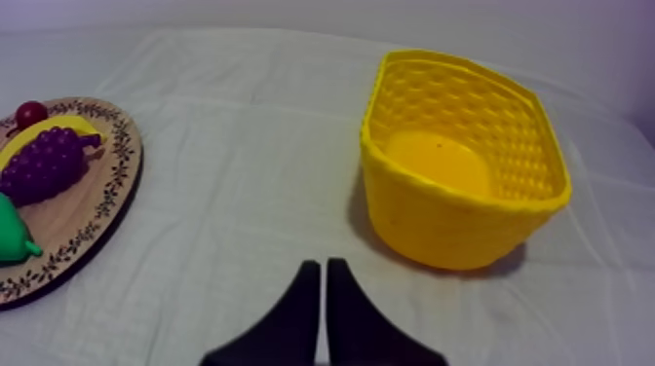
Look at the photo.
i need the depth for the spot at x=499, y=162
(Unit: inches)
16.0 in
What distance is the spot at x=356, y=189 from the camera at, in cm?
36.7 cm
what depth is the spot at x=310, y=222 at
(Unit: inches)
13.1 in
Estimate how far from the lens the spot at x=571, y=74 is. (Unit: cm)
61.1 cm
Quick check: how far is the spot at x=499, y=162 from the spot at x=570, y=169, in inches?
5.8 in
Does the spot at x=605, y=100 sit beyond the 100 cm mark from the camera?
Nope
